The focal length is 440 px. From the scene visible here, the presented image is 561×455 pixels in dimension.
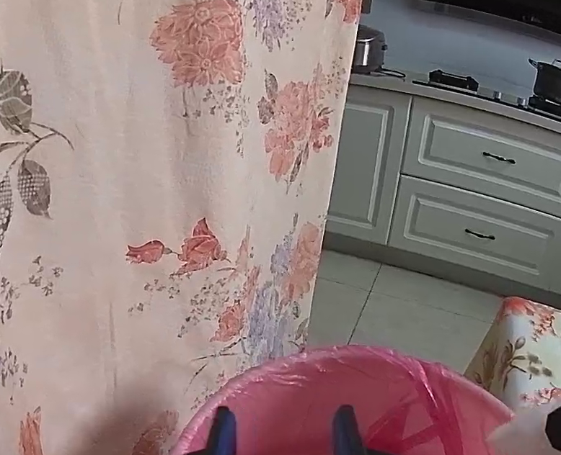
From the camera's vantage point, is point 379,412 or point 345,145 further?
point 345,145

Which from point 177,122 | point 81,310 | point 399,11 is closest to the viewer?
point 81,310

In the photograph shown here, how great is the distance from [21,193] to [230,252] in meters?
0.199

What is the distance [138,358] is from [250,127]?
0.691ft

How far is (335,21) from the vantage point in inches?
21.23

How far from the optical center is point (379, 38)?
69.18 inches

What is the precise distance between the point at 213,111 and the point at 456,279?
168.2cm

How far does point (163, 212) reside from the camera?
0.294 metres

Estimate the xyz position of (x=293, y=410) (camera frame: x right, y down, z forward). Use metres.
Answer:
(0.010, 0.131, 0.301)

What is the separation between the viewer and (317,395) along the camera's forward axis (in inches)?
11.89

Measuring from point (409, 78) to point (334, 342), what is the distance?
1160mm

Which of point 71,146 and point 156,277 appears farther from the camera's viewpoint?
point 156,277

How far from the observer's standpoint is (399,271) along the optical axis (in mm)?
1836

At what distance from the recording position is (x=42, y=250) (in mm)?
203

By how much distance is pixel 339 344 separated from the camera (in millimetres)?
1371

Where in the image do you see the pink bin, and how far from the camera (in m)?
(380, 406), 0.302 m

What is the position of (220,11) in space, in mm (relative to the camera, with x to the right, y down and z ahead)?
(-39, -146, 271)

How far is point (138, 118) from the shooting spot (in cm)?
25.2
